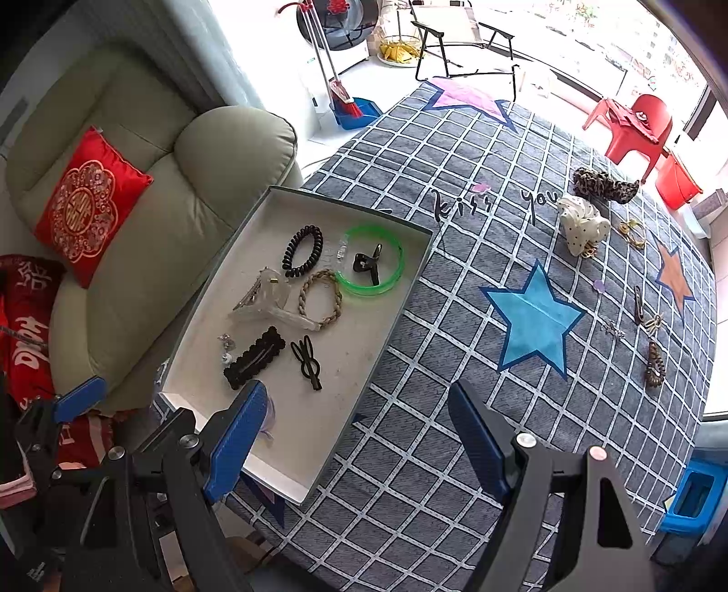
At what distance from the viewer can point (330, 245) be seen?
0.311 meters

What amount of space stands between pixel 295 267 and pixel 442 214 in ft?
0.595

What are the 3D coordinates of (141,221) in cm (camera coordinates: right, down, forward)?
(-54.5, -22.7, 52.7)

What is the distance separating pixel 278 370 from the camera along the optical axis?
0.280 m

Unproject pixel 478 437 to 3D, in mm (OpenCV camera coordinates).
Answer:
(43, 44, 84)

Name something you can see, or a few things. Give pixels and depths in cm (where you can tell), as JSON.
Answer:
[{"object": "folding chair", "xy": [460, 36]}, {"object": "leopard scrunchie", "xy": [603, 181]}, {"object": "red plastic chair", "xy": [655, 112]}, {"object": "shallow grey tray", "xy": [383, 336]}, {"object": "white dotted scrunchie", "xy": [582, 223], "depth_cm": 23.4}, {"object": "blue bin", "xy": [691, 496]}]

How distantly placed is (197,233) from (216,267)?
0.897 ft

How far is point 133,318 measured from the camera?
1.638ft

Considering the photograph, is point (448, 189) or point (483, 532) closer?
point (483, 532)

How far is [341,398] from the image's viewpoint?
0.864 feet

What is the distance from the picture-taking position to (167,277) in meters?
0.504

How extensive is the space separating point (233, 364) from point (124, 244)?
1.892 feet

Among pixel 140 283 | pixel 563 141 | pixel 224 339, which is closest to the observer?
pixel 224 339

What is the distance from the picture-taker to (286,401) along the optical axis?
27.0cm

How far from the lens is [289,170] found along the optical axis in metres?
0.520

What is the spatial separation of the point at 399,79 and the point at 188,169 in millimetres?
1413

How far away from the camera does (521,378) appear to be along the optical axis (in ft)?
0.794
